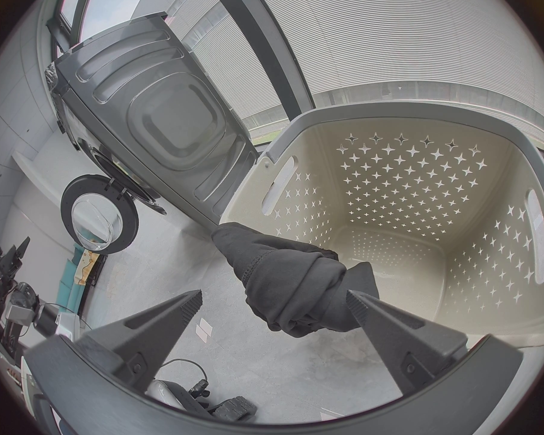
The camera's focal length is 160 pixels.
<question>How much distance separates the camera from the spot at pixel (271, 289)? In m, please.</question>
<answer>Estimated at 0.109 m.</answer>
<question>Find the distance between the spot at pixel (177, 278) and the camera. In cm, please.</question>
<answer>69.4 cm or so.</answer>
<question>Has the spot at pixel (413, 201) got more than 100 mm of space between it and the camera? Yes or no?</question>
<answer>yes</answer>
